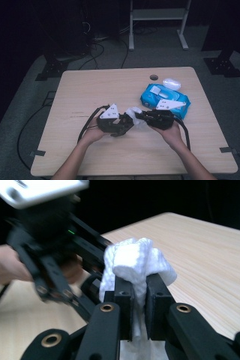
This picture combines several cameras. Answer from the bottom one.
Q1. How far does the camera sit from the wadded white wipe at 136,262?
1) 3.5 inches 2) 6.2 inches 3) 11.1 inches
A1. 1

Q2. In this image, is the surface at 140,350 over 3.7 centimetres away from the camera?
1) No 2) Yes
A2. 2

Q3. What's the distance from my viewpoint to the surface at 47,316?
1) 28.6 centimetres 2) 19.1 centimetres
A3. 1

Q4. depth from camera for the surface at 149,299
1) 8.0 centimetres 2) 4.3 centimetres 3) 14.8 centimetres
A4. 1

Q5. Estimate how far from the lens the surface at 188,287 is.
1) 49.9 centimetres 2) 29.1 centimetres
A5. 2

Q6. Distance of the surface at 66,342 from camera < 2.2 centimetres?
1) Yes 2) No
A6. 2

